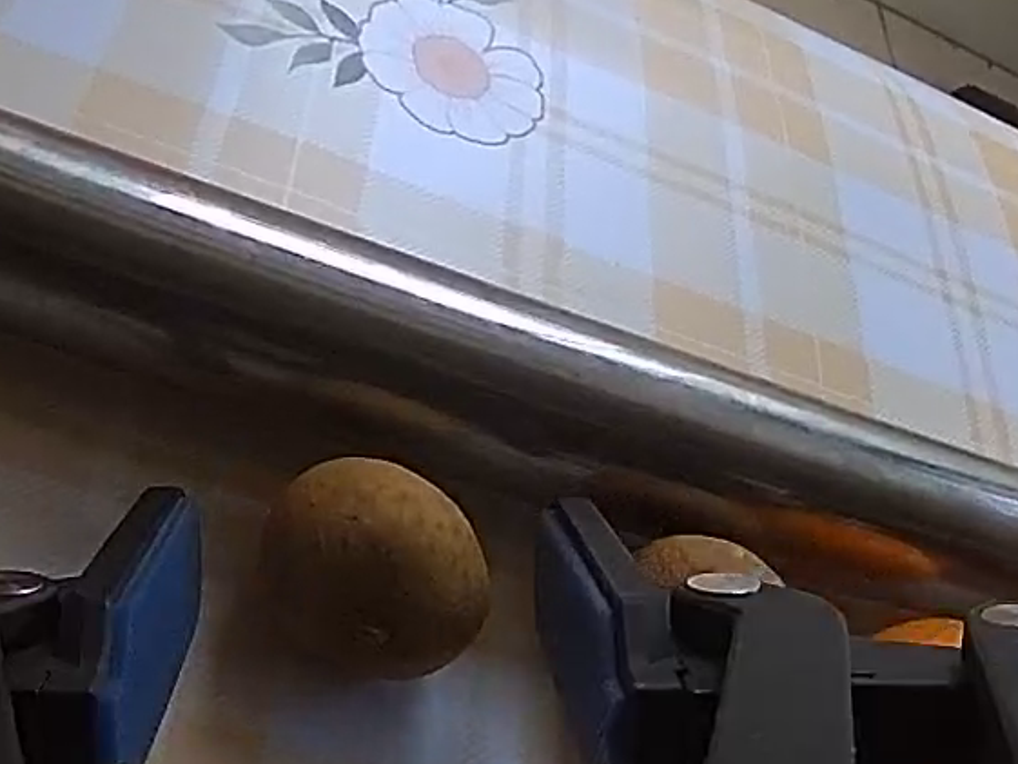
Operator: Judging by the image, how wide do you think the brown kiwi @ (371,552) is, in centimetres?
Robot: Close to 2.7 centimetres.
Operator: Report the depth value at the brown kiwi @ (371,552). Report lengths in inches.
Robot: Roughly 6.2 inches from the viewpoint.
